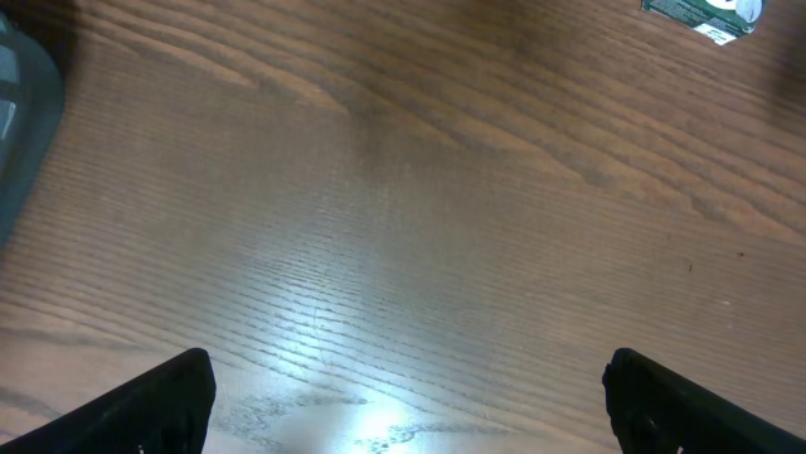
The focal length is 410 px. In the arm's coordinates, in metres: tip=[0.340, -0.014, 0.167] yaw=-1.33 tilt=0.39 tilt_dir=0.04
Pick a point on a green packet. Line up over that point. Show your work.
Green packet: pixel (723, 19)
Where the gripper would land: (382, 260)
Error right in the image ≈ 0.207 m
Error up in the image ≈ 0.152 m
Image right, in the arm's axes = (cos(yaw), sin(yaw)) = (cos(-1.33), sin(-1.33)) = (0.238, -0.971)
Image up, in the arm's axes = (-sin(yaw), cos(yaw)) = (0.971, 0.238)
Move = error right × image right + error up × image up = 0.207 × (0.238, -0.971) + 0.152 × (0.971, 0.238) = (0.197, -0.165) m
Target = tip + move = (0.340, -0.014) + (0.197, -0.165) = (0.537, -0.179) m
Length of the move = √(0.197² + (-0.165)²) = 0.257 m
Lined up already (within 0.02 m)? 0.257 ≥ 0.02, so no
